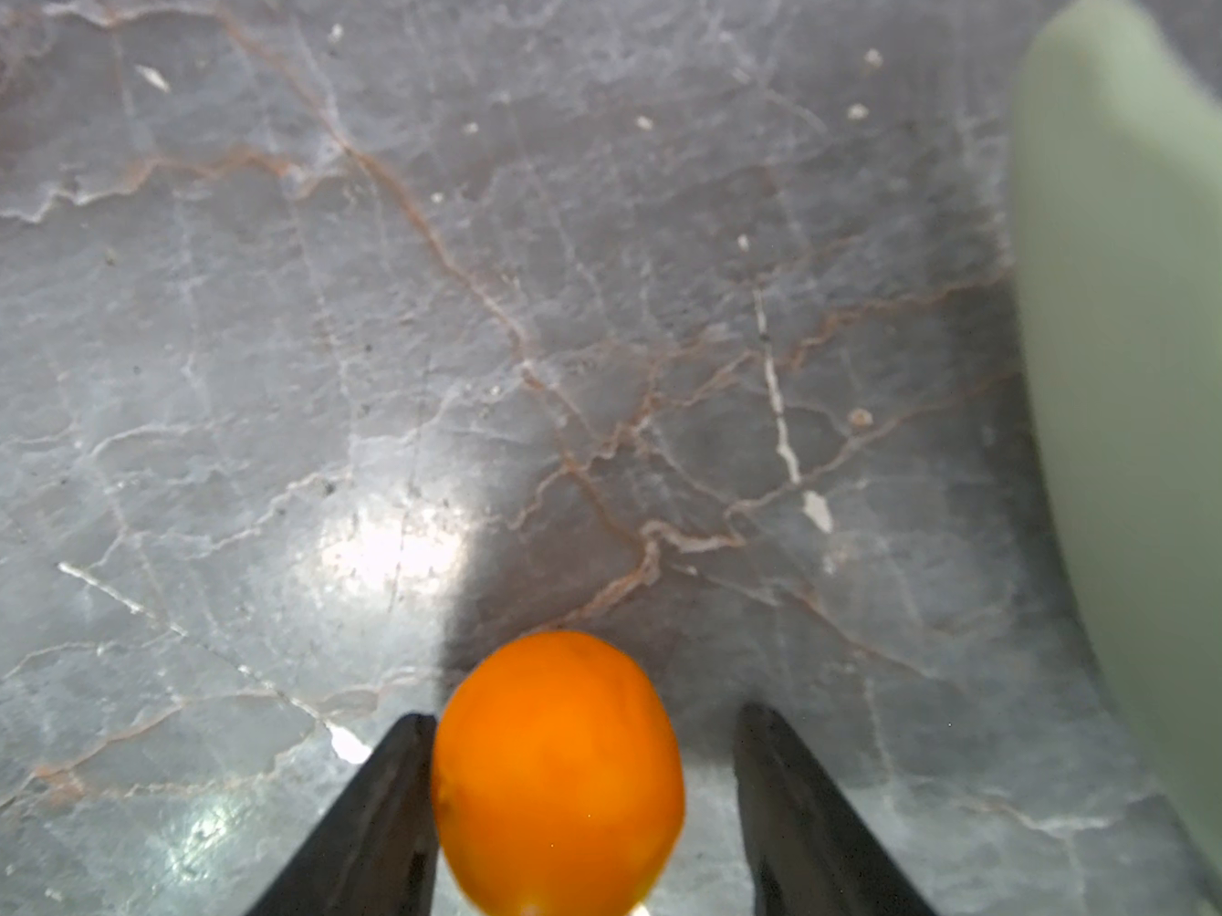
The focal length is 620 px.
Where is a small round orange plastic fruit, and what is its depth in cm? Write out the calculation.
Location: (559, 773)
Opposite edges: (434, 806), (681, 765)
Size in the image = sqrt((681 - 434)**2 + (806 - 765)**2) = 250 px
True size ~ 3.1 cm
Depth = focal length * true size / size in the image = 620 * 3.1 / 250 = 7.7 cm
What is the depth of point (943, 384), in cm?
7.8
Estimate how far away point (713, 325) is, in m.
0.080
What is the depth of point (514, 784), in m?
0.072
